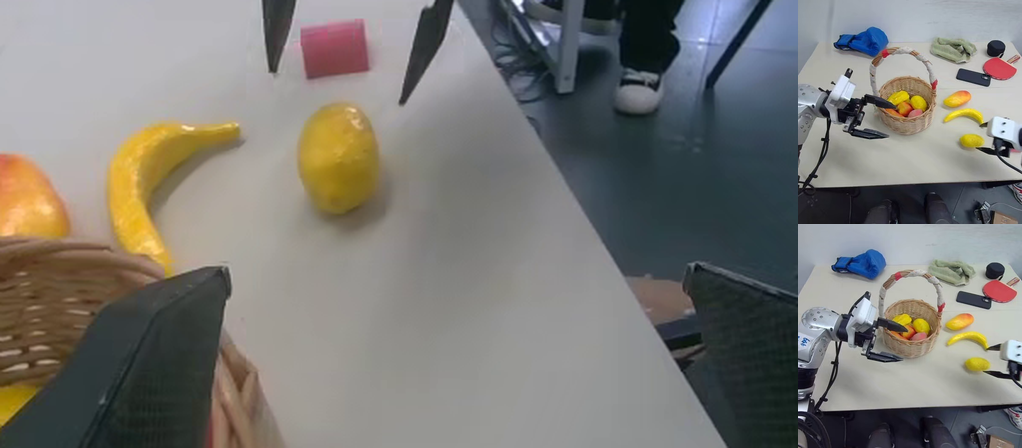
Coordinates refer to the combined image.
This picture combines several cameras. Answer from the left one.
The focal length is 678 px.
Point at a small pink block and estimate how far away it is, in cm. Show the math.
Location: (337, 48)
Edge pixels: (303, 53), (367, 45)
Apparent size = sqrt((367 - 303)^2 + (53 - 45)^2) = 64 px
Physical size: about 4.6 cm
Depth = focal length * physical size / apparent size = 678 * 4.6 / 64 = 48.7 cm
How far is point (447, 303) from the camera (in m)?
0.34
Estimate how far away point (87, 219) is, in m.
0.42
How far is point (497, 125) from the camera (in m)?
0.45
